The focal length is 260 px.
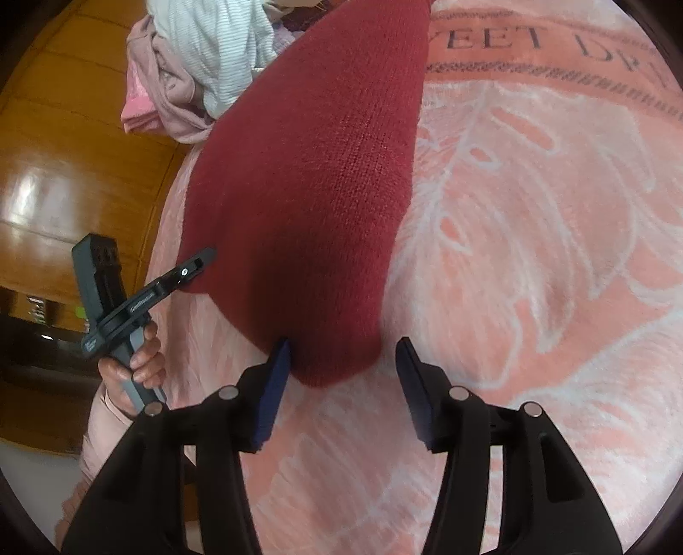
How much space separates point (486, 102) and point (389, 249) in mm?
121

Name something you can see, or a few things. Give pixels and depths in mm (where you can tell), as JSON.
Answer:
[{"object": "dark red knitted garment", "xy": [307, 184]}, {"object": "pink blanket", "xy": [534, 222], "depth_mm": 102}]

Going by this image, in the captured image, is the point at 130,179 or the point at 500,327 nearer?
the point at 500,327

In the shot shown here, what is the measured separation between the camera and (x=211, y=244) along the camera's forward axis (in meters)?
0.244

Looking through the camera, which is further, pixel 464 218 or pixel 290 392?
pixel 290 392

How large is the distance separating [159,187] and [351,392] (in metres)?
1.843

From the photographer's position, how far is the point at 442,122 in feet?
0.461

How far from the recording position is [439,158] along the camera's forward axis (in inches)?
5.47

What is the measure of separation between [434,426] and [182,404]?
0.387m

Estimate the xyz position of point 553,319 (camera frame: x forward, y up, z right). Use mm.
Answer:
(91, -18, 98)

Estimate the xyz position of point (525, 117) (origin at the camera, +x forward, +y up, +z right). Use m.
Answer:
(0.105, 0.098, 0.110)

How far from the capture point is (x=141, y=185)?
1.238m

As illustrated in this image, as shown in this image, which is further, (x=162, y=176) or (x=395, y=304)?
(x=162, y=176)

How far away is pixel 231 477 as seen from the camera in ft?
0.150

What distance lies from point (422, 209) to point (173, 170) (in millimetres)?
1866

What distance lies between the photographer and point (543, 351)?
0.091 metres

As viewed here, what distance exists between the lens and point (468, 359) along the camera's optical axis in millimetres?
113

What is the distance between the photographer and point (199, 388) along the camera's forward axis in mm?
274
